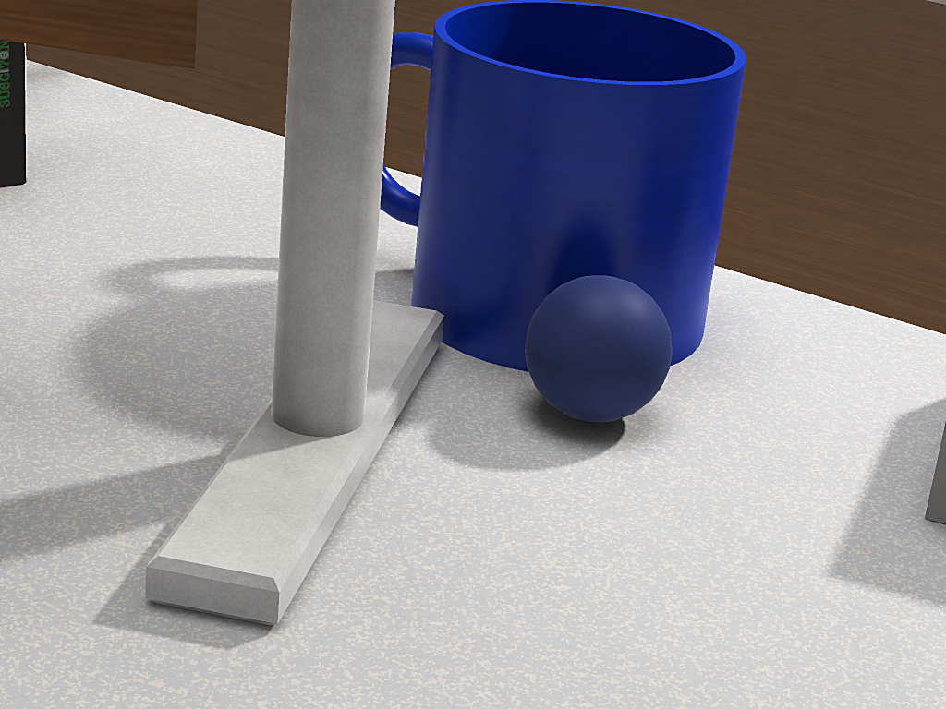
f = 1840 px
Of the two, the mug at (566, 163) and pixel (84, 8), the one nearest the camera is pixel (84, 8).
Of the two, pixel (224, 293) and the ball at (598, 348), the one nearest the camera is the ball at (598, 348).
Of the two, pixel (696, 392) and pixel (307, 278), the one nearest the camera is pixel (307, 278).
